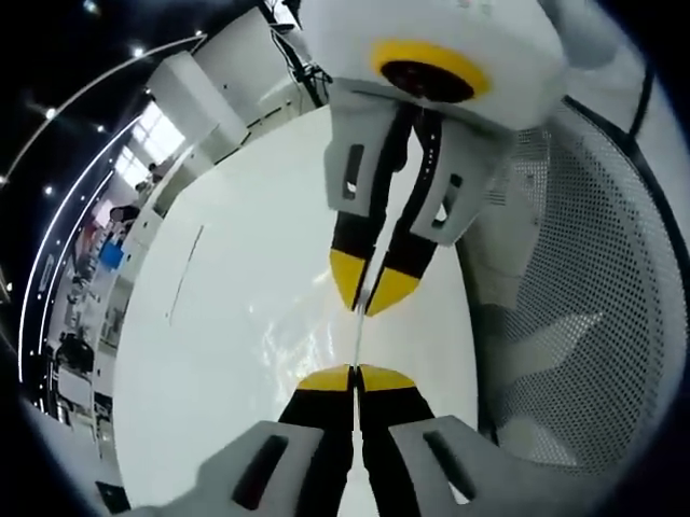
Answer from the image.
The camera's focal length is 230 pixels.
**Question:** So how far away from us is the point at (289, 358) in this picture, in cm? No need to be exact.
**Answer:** 24 cm

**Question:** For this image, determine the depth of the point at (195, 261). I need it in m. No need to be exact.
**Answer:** 0.46 m

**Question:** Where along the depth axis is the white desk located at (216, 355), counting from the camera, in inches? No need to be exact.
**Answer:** 11 in

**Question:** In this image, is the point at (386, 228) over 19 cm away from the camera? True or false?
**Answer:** true

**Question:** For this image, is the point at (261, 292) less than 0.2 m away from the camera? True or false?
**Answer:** false

